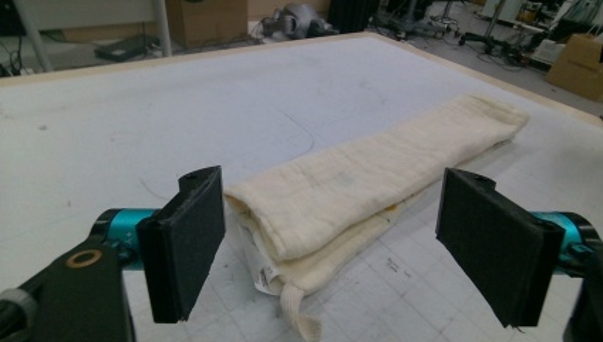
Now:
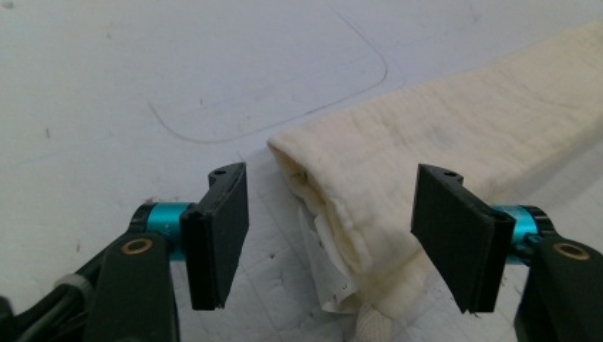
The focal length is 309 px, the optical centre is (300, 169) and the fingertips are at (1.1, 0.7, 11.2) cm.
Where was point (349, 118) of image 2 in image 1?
[277, 172]
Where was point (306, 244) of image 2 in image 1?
[247, 252]
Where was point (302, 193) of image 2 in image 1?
[247, 224]
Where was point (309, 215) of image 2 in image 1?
[250, 235]
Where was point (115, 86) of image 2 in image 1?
[117, 170]
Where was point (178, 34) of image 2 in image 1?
[161, 134]
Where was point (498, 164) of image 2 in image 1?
[381, 189]
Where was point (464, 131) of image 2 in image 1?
[361, 173]
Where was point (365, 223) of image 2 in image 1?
[281, 228]
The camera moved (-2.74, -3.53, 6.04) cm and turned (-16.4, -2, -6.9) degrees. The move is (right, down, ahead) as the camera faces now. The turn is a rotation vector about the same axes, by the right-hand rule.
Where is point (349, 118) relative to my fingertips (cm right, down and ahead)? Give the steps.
In image 1: (277, 172)
Lens distortion: small
Corrected for the turn = (277, 172) rotated by (16.4, 2, 6.9) degrees = (292, 79)
Parallax in x = 292 - 349 = -57 px
Pixels from centre = 292 - 300 = -8 px
Depth = (focal length * move right - pixels from centre * move ahead) / parallax = (309 * (-2.74) - (-8) * 6.04) / (-57) = (-846.66 - (-48.32)) / (-57) = -798.34 / (-57) = 14.0 cm
Right of the camera = (x - centre x) * depth / focal length = (349 - 300) * 14.0 / 309 = 2.2 cm
Down from the camera = (y - centre y) * depth / focal length = (118 - 169) * 14.0 / 309 = -2.3 cm
Offset = (right, down, depth) - fingertips = (2.2, -2.3, 14.0) - (1.1, 0.7, 11.2) = (1.1, -3.0, 2.8) cm
Would the fingertips close on that exact spot? no
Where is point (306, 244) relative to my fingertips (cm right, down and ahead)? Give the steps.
In image 1: (247, 252)
Lens distortion: small
Corrected for the turn = (247, 252) rotated by (16.4, 2, 6.9) degrees = (256, 156)
Parallax in y = 156 - 244 = -88 px
Pixels from centre = 156 - 169 = -13 px
Depth = (focal length * move down - pixels from centre * move ahead) / parallax = (309 * (-3.53) - (-13) * 6.04) / (-88) = (-1090.77 - (-78.52)) / (-88) = -1012.25 / (-88) = 11.5 cm
Right of the camera = (x - centre x) * depth / focal length = (306 - 300) * 11.5 / 309 = 0.2 cm
Down from the camera = (y - centre y) * depth / focal length = (244 - 169) * 11.5 / 309 = 2.8 cm
Offset = (right, down, depth) - fingertips = (0.2, 2.8, 11.5) - (1.1, 0.7, 11.2) = (-0.9, 2.1, 0.3) cm
Would the fingertips close on that exact spot? no
